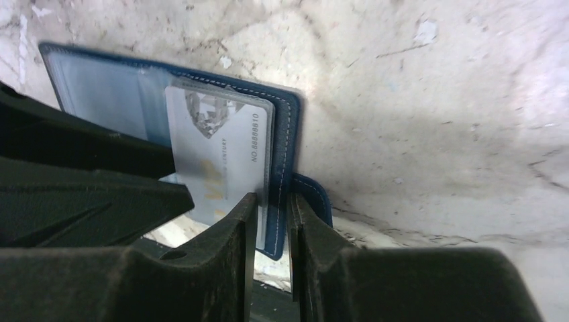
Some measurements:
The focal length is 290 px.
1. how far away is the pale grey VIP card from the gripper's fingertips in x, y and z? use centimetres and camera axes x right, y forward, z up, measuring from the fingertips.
(-2.5, -1.1, 3.9)
